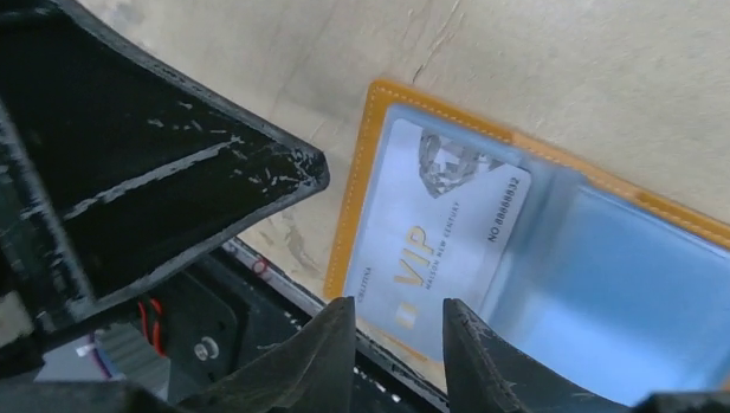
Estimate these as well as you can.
- From the camera, how far is pixel (63, 214) in m? No need to be exact.
- 0.12 m.
- Measured from the camera, is pixel (434, 294) farther than pixel (200, 404)? (Y/N)
- Y.
- Determine whether pixel (210, 208) is positioned farther from the camera than pixel (402, 369). (Y/N)
- N.
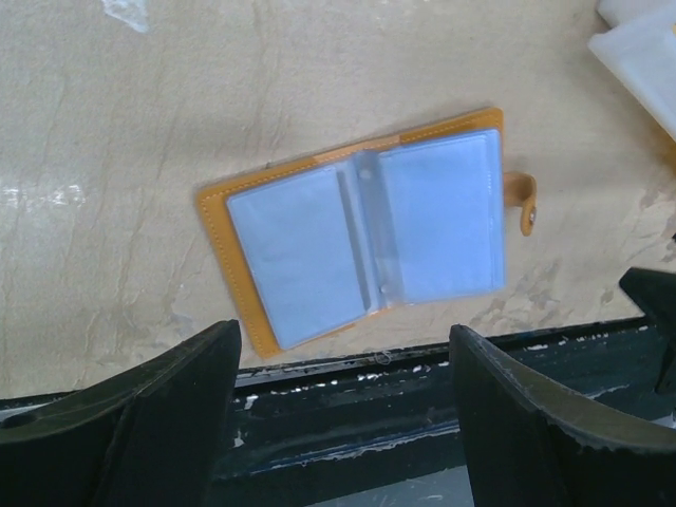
- From the camera, how far is pixel (287, 409) in m? No need to be exact.
- 0.28 m.
- Measured from the camera, is pixel (360, 487) farther than pixel (265, 76)? (Y/N)
- Y.
- Determine whether pixel (250, 235) is positioned farther from the camera than pixel (549, 281). (Y/N)
- N.
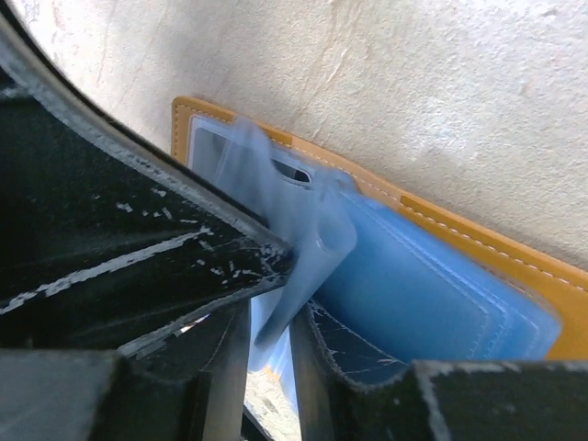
- From the camera, how far is pixel (198, 83) in m? No need to be exact.
- 0.15 m.
- Measured from the camera, is pixel (58, 400) farther than pixel (466, 336)? (Y/N)
- N.
- Determine whether pixel (461, 111) is positioned farther from the camera than pixel (298, 115). (Y/N)
- N.
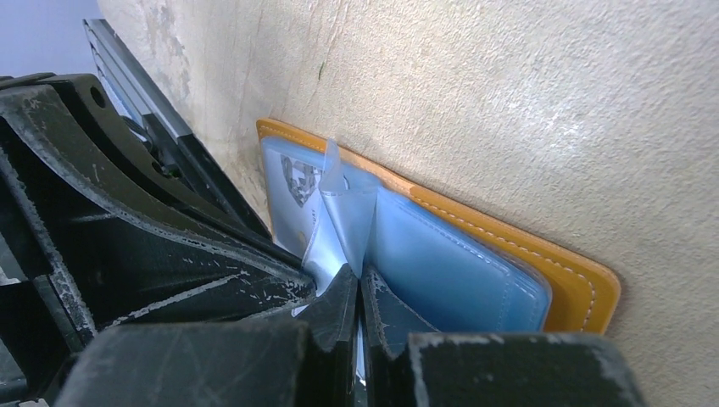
- From the camera, how far is pixel (365, 25) in m? No need to be exact.
- 0.11 m.
- Measured from the camera, is pixel (231, 31) farther than pixel (142, 303)? (Y/N)
- Y.
- Determine whether pixel (690, 167) is positioned farther from the camera than pixel (510, 237). (Y/N)
- N.
